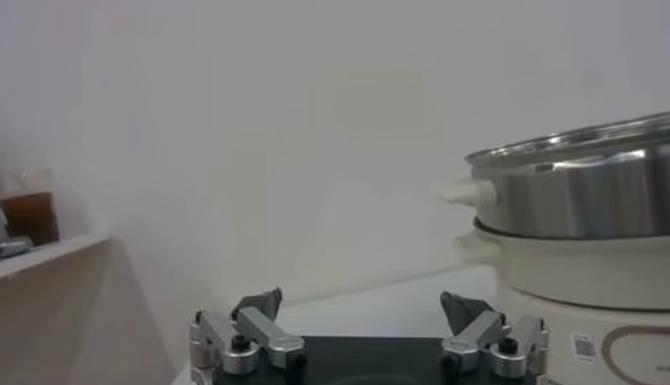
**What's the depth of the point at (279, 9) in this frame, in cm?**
It's about 72.1 cm away.

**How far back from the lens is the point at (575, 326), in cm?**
The camera is 32.2 cm from the point at (575, 326).

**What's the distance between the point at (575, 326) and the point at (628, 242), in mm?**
Looks like 84 mm.

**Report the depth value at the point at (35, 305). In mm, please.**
That's 799 mm.

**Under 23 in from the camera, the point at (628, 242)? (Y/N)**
Y

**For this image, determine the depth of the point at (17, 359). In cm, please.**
Depth: 81.3 cm.

